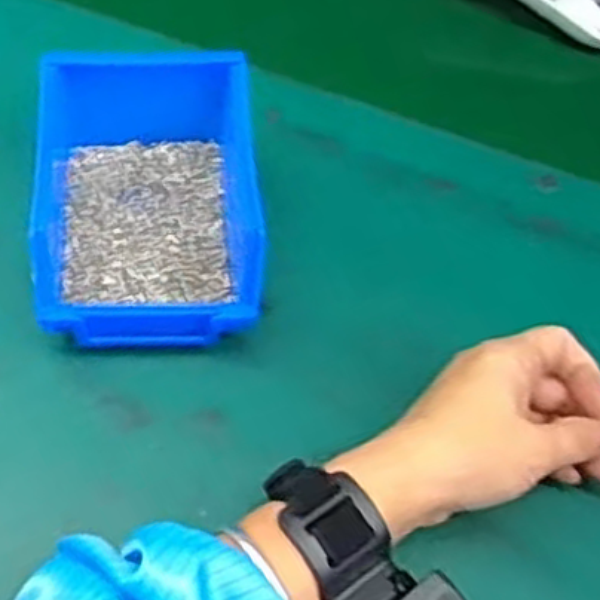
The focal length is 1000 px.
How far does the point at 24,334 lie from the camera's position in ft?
1.59

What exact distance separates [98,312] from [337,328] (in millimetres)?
131

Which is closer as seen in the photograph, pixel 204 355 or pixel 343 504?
pixel 343 504

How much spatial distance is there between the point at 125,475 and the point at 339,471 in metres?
0.11

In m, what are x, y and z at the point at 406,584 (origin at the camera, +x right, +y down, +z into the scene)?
(0.040, 0.112, 0.425)

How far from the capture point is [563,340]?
1.550 ft

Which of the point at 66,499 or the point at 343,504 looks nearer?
the point at 343,504

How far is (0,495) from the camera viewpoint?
461 millimetres

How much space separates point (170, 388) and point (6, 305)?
3.62 inches

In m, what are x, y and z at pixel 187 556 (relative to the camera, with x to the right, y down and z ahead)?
(-0.042, 0.093, 0.375)

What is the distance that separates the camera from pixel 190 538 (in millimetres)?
380

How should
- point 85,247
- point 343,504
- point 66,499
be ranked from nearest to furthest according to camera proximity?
point 343,504, point 66,499, point 85,247

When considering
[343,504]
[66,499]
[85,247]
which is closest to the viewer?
[343,504]

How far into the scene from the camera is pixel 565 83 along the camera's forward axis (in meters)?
0.73

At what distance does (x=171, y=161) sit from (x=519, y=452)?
23.7cm

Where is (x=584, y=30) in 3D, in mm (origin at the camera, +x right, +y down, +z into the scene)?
(176, -170, 648)

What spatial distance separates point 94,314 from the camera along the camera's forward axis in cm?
46.6

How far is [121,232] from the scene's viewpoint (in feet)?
1.70

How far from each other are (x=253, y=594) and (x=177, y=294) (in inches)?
6.64

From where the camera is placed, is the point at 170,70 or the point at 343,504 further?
the point at 170,70

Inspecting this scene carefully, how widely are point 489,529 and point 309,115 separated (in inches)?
9.71

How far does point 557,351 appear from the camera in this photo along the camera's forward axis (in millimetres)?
472

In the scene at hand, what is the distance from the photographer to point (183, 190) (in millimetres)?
537
